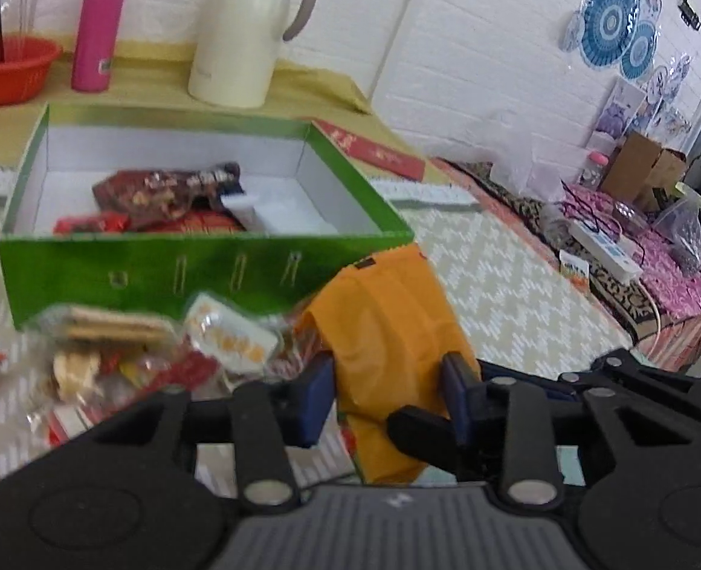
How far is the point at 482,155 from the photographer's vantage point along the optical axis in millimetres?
1123

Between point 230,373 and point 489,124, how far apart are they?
102.5 cm

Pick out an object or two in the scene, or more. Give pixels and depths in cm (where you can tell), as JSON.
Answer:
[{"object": "pink flask", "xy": [99, 25], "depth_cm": 47.9}, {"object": "red basket", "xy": [2, 68]}, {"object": "cream jug", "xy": [244, 25], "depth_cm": 55.8}, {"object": "open green box", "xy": [196, 237], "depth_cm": 24.2}, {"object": "cluttered side table", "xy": [661, 237], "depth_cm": 115.2}]

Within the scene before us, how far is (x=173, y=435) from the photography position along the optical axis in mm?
77

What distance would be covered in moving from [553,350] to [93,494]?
40.3cm

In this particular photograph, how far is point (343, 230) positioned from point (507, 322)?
17.3cm

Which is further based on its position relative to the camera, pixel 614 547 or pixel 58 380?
pixel 58 380

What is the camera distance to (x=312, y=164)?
0.46 m

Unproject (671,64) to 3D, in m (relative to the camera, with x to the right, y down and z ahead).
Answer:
(1.199, -0.827, 1.233)

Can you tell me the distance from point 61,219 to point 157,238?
0.492 ft

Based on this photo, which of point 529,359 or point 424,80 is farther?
point 424,80

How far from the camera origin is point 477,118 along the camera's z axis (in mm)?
1026

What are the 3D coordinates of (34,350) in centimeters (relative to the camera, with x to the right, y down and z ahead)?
(-19.1, 4.2, 22.0)

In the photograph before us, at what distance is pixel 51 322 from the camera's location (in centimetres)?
18.3

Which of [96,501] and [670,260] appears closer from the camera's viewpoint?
[96,501]

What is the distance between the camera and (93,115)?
34.2 cm

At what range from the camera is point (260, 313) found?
307mm

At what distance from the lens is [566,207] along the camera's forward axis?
101.7 centimetres
